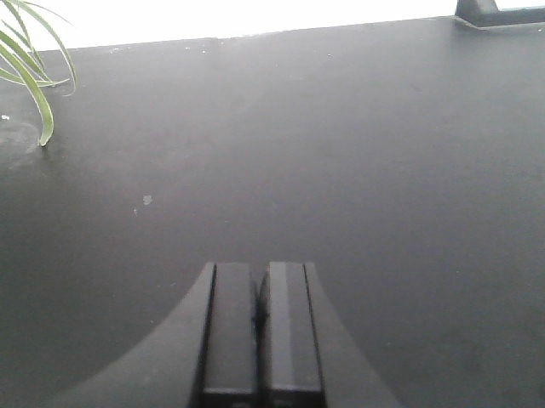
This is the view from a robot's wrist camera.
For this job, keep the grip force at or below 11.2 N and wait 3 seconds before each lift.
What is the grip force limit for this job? The grip force limit is 11.2 N.
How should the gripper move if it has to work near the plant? Slowly, without snagging the leaves.
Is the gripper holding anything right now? No, it is empty.
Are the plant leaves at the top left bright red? No, the leaves are green with paler stripes.
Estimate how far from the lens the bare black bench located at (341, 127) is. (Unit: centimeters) Roughly 46.6 centimeters.
